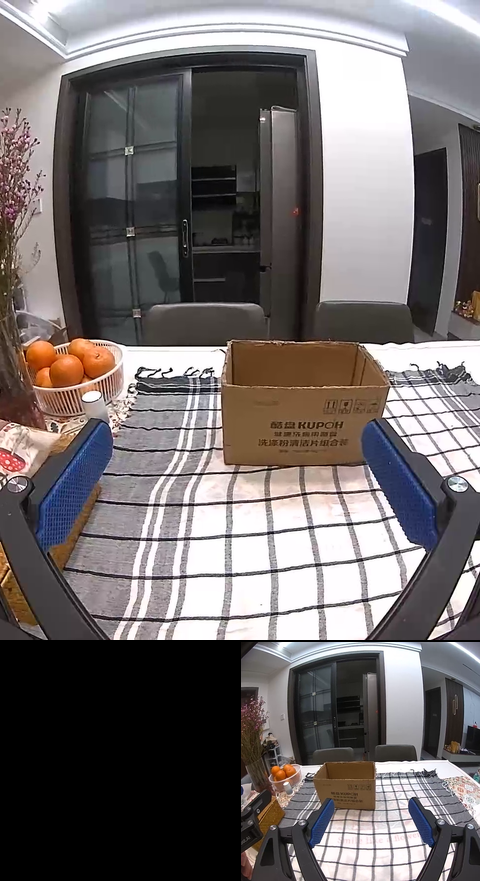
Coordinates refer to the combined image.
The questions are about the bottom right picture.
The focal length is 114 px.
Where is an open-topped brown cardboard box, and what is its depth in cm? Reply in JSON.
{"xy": [347, 787], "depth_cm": 38.5}
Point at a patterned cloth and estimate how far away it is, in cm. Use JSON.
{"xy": [466, 789], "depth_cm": 49.3}
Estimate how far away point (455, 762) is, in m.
2.243
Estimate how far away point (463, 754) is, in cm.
212.7
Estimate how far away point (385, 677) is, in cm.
121.0
